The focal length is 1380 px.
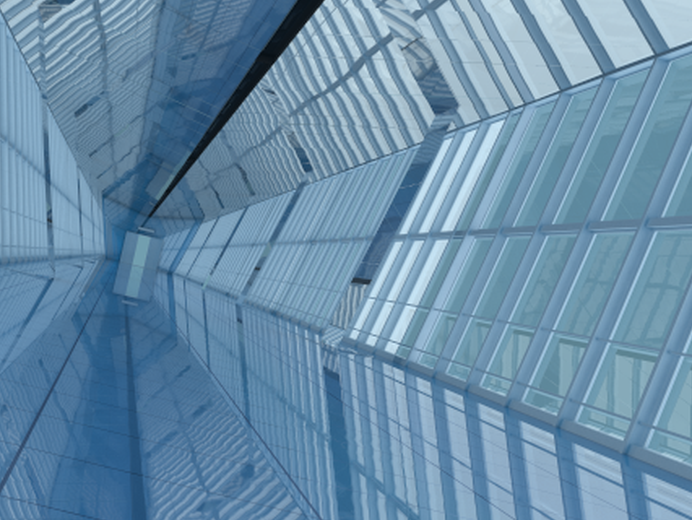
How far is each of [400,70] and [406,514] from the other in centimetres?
1465

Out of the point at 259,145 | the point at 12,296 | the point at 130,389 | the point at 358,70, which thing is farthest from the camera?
the point at 259,145

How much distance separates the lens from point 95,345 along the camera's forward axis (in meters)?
10.6

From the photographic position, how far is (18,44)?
23235mm

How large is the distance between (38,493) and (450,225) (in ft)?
67.0

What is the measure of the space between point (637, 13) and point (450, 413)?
4687 millimetres

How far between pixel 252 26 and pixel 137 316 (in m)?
3.70

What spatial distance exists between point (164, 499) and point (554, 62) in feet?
49.3

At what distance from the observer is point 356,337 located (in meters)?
24.1

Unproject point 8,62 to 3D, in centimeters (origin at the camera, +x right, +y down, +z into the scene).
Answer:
(-566, -312, 2321)

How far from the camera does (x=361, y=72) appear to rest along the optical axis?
20238mm

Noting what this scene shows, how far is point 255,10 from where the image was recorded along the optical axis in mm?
16106

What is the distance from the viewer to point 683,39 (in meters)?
16.8

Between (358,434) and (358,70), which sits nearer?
(358,434)

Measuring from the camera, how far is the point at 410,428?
1030cm

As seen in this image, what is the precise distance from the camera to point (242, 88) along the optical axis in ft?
77.7

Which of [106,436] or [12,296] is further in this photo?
[12,296]

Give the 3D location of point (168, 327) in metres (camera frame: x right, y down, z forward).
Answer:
(-2.01, 0.72, 16.50)

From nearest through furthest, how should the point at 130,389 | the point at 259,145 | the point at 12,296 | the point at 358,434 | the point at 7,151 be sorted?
1. the point at 130,389
2. the point at 358,434
3. the point at 12,296
4. the point at 7,151
5. the point at 259,145

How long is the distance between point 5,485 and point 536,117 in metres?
37.0

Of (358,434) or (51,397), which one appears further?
(358,434)

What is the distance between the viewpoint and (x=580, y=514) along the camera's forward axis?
24.4ft

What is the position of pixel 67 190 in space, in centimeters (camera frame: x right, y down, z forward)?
(-826, -188, 4216)
